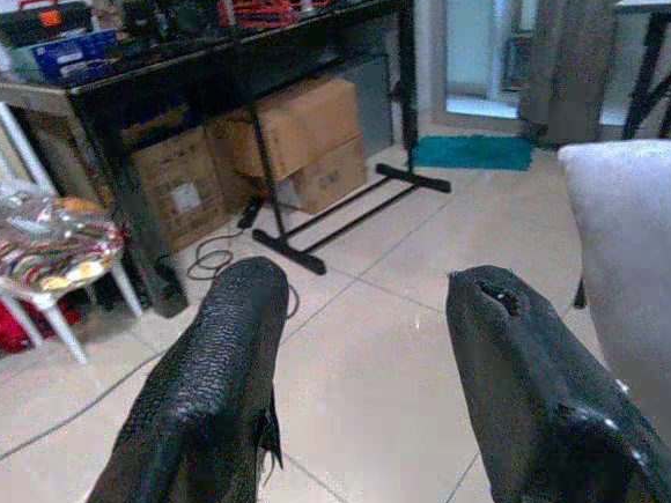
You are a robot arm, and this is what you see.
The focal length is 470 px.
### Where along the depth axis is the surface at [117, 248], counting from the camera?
47.8 inches

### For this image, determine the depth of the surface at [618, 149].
15.1 inches

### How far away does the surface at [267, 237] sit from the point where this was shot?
62.8 inches

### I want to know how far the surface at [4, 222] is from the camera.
41.0 inches

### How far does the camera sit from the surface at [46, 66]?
48.7 inches

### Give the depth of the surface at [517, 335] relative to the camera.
2.8 inches

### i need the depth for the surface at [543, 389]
2.5 inches

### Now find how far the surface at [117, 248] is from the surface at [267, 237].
20.0 inches

